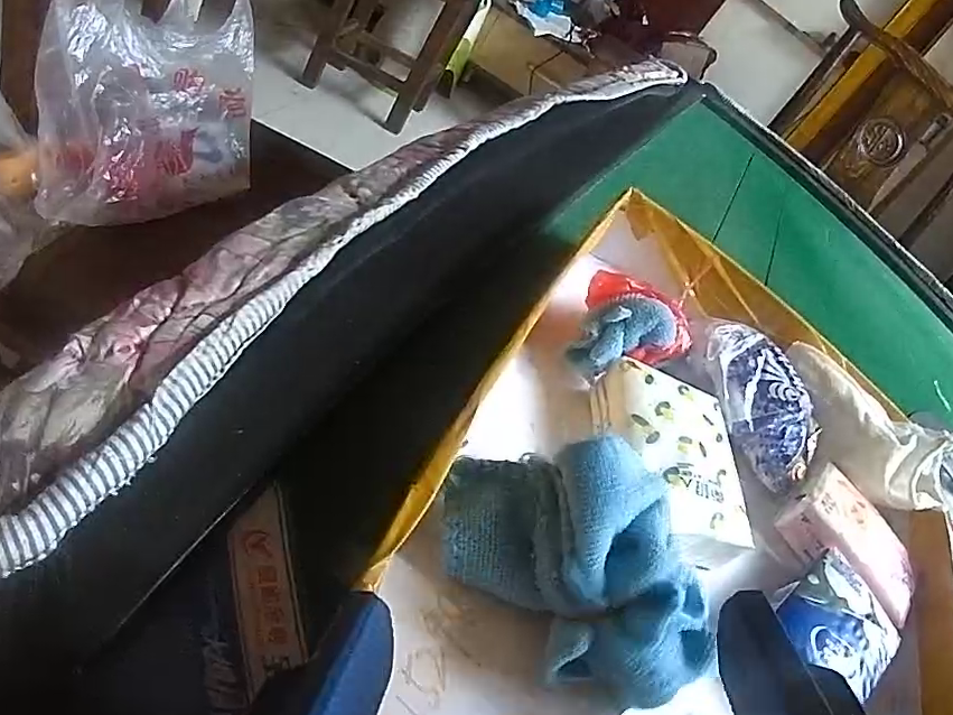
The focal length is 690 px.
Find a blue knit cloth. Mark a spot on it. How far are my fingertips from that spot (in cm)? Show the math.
Where the fingertips would meet: pixel (552, 610), depth ≈ 13.1 cm
Blue knit cloth: pixel (572, 538), depth ≈ 16.9 cm
Forward = object depth - fingertip depth = 16.9 - 13.1 = 3.8 cm
Right of the fingertips ≈ 0.5 cm
Down from the fingertips ≈ -0.8 cm
Straight-line distance = √(forward² + right² + down²) = √(3.8² + 0.5² + (-0.8)²) = 3.9 cm
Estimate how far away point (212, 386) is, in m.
0.170
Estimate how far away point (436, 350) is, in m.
0.237
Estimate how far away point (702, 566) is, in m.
0.241
